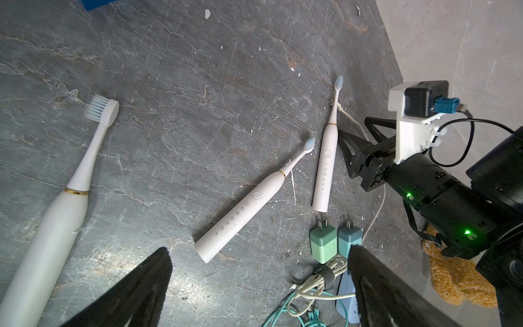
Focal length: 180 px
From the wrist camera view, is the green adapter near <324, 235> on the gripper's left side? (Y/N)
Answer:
N.
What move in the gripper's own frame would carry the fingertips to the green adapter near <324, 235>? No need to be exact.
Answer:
Right: 10 cm, down: 15 cm and forward: 15 cm.
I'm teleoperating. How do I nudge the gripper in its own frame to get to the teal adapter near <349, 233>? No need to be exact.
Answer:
Right: 16 cm, down: 18 cm and forward: 18 cm.
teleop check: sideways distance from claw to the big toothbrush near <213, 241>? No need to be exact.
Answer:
Left: 5 cm.
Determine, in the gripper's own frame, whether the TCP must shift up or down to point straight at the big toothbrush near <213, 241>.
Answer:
Down.
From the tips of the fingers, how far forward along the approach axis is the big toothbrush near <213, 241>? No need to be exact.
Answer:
8 cm.
